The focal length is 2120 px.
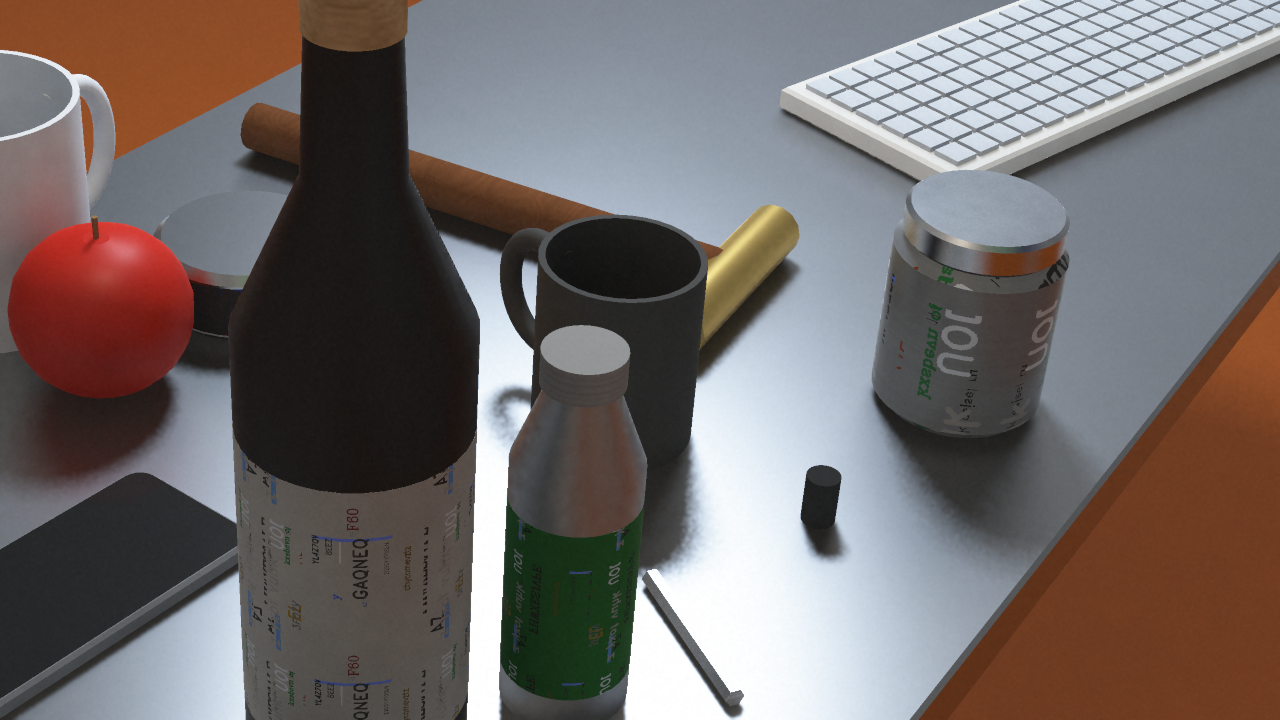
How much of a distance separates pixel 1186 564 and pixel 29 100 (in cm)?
120.2

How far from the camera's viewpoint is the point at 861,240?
1.081m

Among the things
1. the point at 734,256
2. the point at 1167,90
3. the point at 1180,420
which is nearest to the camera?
the point at 734,256

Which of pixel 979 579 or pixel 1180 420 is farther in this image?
pixel 1180 420

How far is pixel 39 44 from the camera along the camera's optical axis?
253.7 centimetres

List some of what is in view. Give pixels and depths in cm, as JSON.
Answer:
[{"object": "bottle", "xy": [573, 535], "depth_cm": 72.0}]

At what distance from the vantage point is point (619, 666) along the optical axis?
2.514 ft

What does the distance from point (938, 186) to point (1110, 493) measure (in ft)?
0.516

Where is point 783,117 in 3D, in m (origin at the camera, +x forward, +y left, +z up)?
(1.190, -0.080, 0.136)

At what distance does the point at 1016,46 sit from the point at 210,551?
0.635 meters

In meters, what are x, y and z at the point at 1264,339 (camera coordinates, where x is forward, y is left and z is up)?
(2.174, -0.640, 0.021)

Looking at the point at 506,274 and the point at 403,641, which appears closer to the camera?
the point at 403,641

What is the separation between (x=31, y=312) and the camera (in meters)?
0.881

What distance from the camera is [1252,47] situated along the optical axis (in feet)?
4.199

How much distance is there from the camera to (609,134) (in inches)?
45.60

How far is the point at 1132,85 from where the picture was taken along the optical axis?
121.6cm

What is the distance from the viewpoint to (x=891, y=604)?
2.764 feet

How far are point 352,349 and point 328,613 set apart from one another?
96 mm
